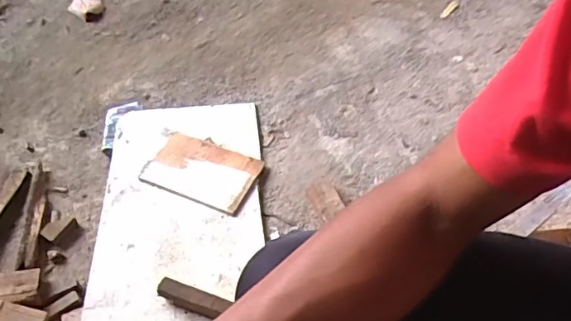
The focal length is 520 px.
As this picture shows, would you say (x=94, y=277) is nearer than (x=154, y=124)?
Yes

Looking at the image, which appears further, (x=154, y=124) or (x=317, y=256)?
(x=154, y=124)

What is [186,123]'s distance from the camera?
97.0 centimetres

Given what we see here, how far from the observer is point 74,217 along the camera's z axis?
864mm

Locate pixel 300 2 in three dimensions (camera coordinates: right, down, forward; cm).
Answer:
(3.5, -35.9, 117.4)

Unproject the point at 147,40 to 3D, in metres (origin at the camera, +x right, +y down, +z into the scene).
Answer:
(-0.303, -0.263, 1.142)

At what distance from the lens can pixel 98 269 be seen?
2.579ft

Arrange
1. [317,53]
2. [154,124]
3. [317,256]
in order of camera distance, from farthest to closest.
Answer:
[317,53], [154,124], [317,256]

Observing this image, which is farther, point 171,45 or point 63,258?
point 171,45

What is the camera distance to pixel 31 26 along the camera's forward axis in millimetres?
1215

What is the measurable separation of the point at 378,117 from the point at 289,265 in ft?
2.079

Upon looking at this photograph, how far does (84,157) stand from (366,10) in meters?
0.657

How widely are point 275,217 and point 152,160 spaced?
0.797 ft

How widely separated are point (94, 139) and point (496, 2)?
2.892ft

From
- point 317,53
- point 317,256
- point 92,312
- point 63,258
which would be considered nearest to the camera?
point 317,256

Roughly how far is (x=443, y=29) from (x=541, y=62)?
845 millimetres

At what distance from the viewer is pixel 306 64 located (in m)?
1.050

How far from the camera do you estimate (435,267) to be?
35.8 centimetres

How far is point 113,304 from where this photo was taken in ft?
2.436

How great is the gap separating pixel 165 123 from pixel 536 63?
0.772 m

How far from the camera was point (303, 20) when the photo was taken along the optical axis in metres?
1.139

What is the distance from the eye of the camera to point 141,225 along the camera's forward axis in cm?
83.0

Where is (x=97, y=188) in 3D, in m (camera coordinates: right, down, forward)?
(-0.330, 0.049, 0.909)
